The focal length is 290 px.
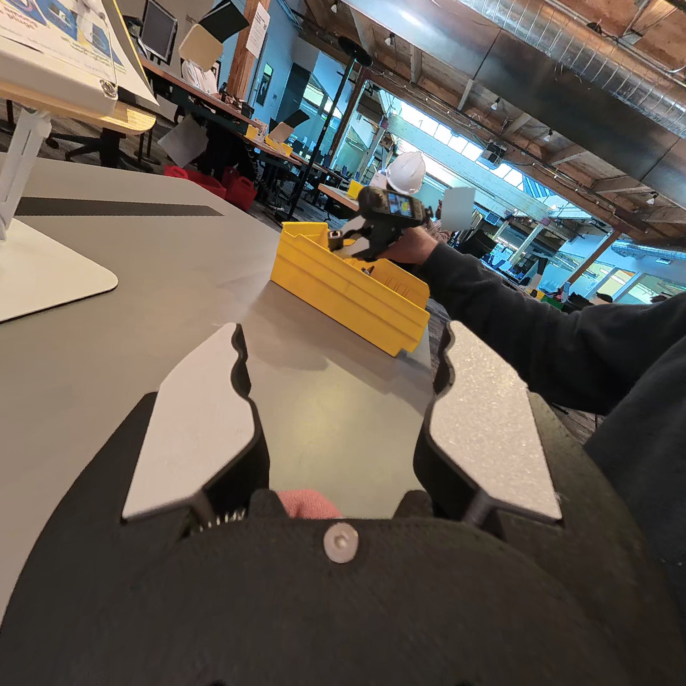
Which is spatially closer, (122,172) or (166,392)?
(166,392)

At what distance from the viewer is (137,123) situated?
0.28m

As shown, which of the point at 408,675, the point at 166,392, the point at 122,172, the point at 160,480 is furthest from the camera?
the point at 122,172

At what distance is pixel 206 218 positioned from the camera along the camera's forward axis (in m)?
0.61

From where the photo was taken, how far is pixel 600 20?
110.11 inches

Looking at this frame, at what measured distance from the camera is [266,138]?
3.35 metres

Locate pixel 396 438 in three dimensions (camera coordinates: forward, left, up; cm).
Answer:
(33.8, -6.2, -11.2)

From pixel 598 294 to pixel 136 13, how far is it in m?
9.05

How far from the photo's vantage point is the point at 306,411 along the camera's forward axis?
1.003ft

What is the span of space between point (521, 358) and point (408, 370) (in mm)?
180

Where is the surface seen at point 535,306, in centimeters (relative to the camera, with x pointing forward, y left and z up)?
(46.3, -31.0, 6.0)

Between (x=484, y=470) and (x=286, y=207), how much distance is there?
509.8cm

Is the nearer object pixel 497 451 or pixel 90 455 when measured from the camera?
pixel 497 451

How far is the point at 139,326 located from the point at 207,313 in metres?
0.08

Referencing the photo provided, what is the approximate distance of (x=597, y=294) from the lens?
14.811ft

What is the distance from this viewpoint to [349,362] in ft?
1.40

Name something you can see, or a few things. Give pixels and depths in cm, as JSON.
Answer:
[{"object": "yellow bin", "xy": [349, 297], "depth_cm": 48.0}, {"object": "counter", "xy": [148, 259], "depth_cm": 38.9}]

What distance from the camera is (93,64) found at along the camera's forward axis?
0.23 m
